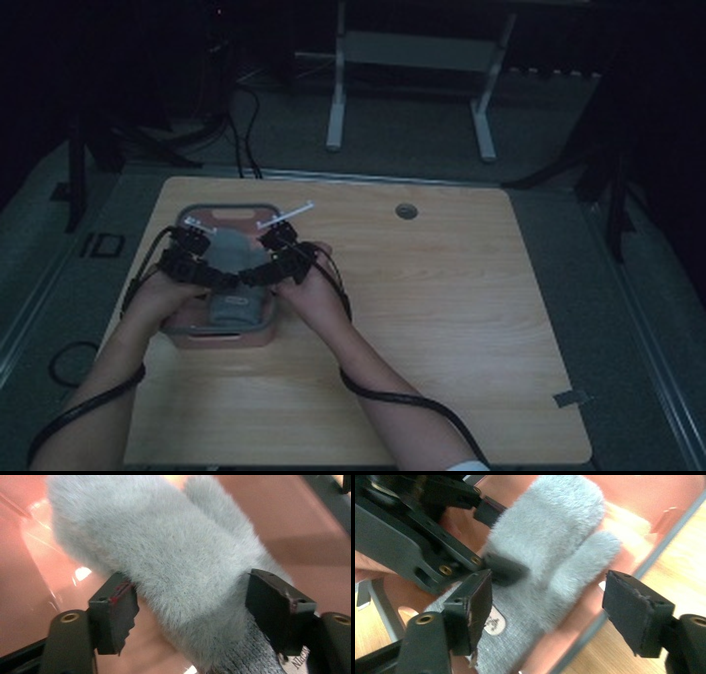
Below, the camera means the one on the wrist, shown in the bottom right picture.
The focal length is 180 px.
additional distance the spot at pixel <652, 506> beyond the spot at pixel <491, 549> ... 0.030 m.
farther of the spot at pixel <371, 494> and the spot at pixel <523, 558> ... The spot at pixel <523, 558>.
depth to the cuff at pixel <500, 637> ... 0.149 m.
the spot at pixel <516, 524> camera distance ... 0.162 m.
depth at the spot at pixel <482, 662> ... 0.144 m.
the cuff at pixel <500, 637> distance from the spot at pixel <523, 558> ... 0.069 m.
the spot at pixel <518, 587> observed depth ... 0.154 m.
